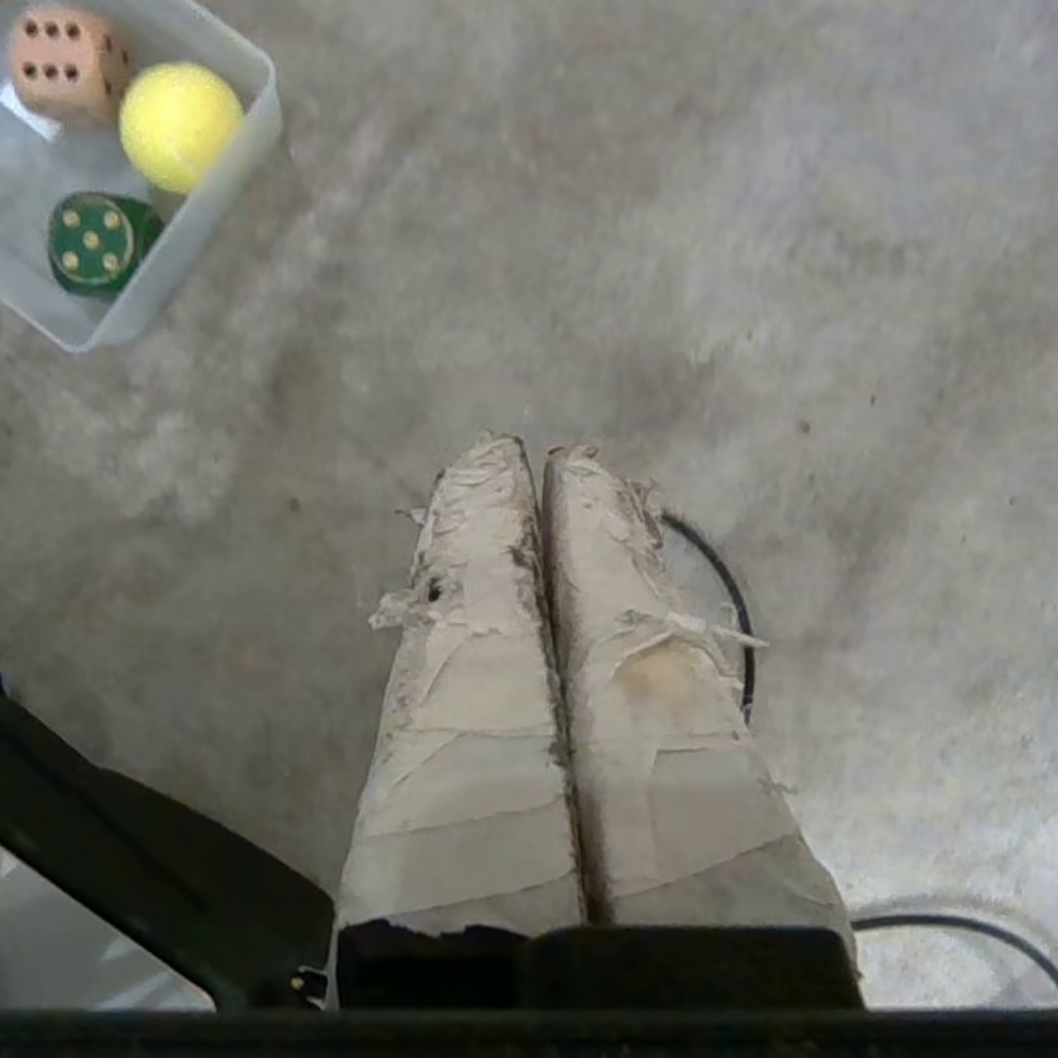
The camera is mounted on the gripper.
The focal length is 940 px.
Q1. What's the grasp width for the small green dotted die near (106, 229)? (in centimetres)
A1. Around 5.2 centimetres

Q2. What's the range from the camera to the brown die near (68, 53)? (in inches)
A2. Around 19.4 inches

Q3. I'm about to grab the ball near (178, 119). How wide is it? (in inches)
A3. Around 2.2 inches

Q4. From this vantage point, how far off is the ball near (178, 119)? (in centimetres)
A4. Around 48.9 centimetres

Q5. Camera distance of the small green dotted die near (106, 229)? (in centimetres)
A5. Around 50.0 centimetres

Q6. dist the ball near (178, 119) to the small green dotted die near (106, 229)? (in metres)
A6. Around 0.069 metres

